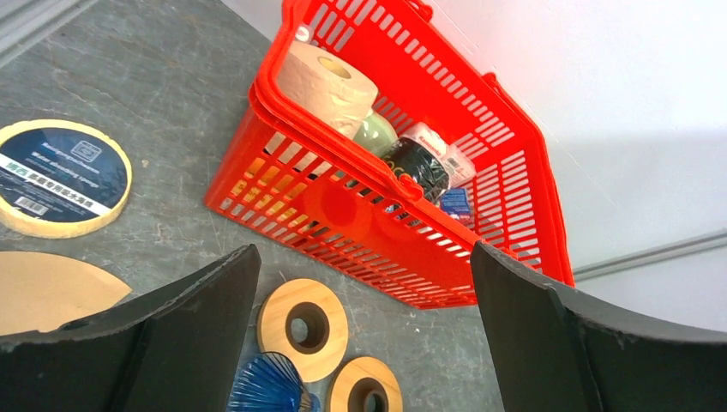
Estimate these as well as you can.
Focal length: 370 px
Prompt: Can you tell how far the point at <420, 46> is from the camera? (Unit: metres) Digits only.
Response: 0.524

Prompt: Estimate the camera's range to the point at <630, 56>. (Unit: metres) Digits only.
Response: 0.563

Prompt: Distance between the point at <98, 332> and the point at <420, 46> please
(Unit: metres) Digits only.
Response: 0.535

